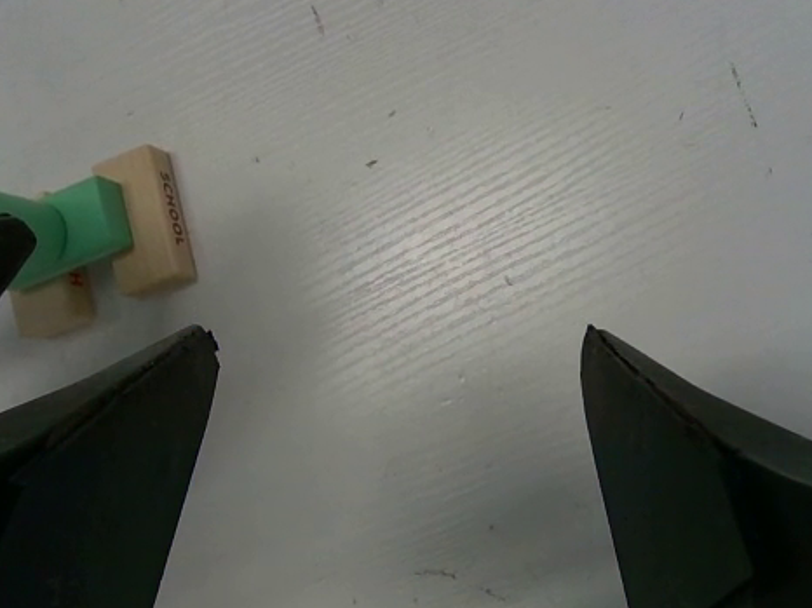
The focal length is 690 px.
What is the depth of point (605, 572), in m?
0.242
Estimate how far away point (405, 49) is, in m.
0.280
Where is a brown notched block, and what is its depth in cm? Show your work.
Pixel: (159, 263)
Edges: (130, 150), (159, 291)
Apparent span = √((159 - 130)² + (291 - 150)²) = 144 px
True span ≈ 6.2 cm
Depth = focal length × true span / apparent span = 690 × 6.2 / 144 = 29.7 cm
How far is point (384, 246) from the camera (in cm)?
27.3
